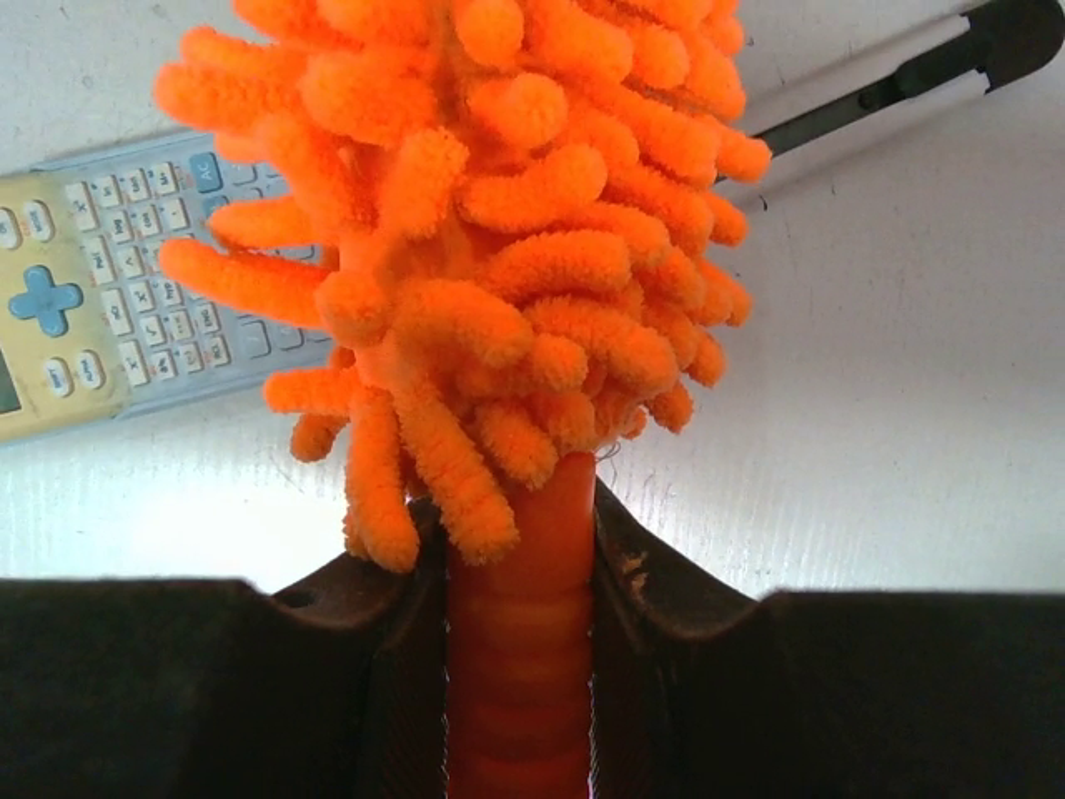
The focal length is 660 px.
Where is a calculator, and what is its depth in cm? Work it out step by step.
Location: (105, 340)
Edges: (109, 150), (168, 404)
Span in the image = sqrt((168 - 109)^2 + (404 - 150)^2) = 261 px
Physical span ≈ 7.9 cm
Depth = focal length * physical span / span in the image = 660 * 7.9 / 261 = 20.0 cm
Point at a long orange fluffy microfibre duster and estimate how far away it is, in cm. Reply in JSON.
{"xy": [501, 167], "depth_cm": 8.5}
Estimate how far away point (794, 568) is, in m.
0.248
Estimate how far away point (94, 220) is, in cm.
19.8
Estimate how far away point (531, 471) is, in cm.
8.9
